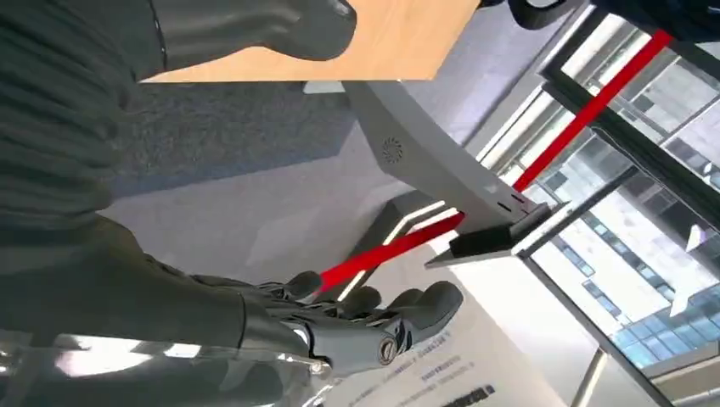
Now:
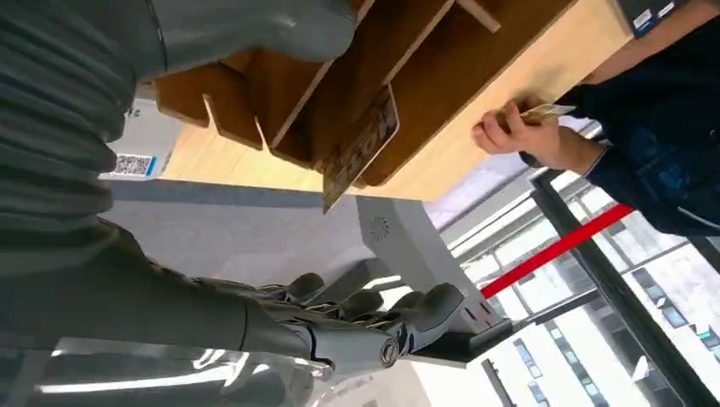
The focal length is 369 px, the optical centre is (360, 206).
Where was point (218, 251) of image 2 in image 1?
[248, 224]
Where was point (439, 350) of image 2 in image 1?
[477, 247]
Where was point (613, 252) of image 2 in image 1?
[643, 124]
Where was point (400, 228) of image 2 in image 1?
[413, 143]
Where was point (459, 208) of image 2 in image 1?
[472, 122]
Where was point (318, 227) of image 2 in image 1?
[337, 175]
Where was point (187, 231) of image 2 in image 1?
[212, 211]
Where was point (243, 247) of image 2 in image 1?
[270, 214]
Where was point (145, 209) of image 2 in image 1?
[165, 198]
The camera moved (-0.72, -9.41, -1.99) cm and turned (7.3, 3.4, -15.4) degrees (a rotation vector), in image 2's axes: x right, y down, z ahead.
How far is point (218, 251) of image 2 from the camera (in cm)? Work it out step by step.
Same point in image 1: (248, 224)
Lens distortion: small
Corrected for the turn = (248, 224) rotated by (-7.3, -3.4, 15.4) degrees = (216, 237)
Parallax in y = 237 - 251 = -14 px
Pixels from centre = 237 - 206 = 31 px
Depth = (focal length × move down - pixels from centre × move ahead) / parallax = (369 × (-9.41) - 31 × (-1.99)) / (-14) = (-3472.29 - (-61.69)) / (-14) = -3410.6 / (-14) = 243.6 cm
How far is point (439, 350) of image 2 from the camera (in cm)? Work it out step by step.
Same point in image 1: (477, 247)
Lens distortion: small
Corrected for the turn = (477, 247) rotated by (-7.3, -3.4, 15.4) degrees = (435, 321)
Parallax in y = 321 - 350 = -29 px
Pixels from centre = 321 - 206 = 115 px
Depth = (focal length × move down - pixels from centre × move ahead) / parallax = (369 × (-9.41) - 115 × (-1.99)) / (-29) = (-3472.29 - (-228.85)) / (-29) = -3243.44 / (-29) = 111.8 cm
